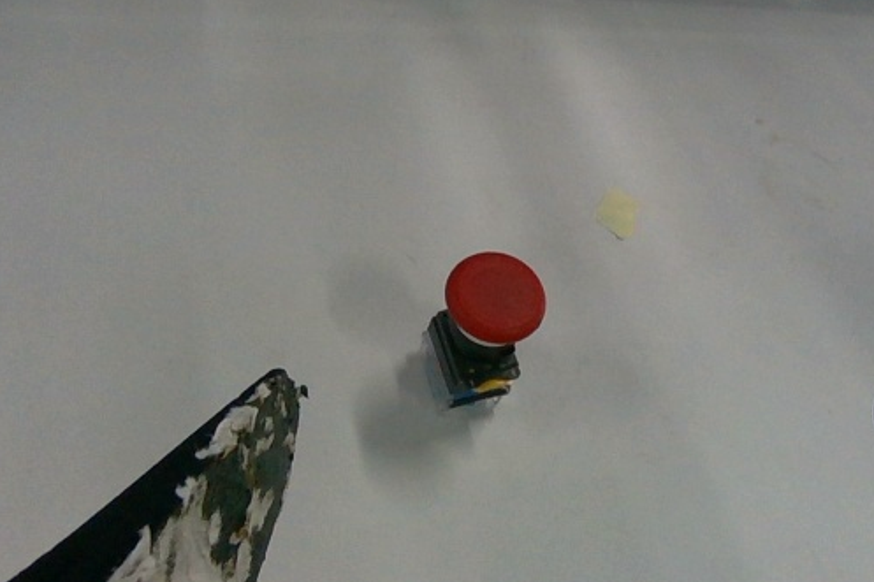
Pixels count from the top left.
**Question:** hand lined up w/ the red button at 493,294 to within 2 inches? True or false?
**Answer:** false

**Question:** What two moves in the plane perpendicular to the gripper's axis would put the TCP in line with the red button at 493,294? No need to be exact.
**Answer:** Shift 2 centimetres left and 8 centimetres down.

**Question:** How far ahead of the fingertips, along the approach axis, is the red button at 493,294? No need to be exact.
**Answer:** 14 centimetres or so.

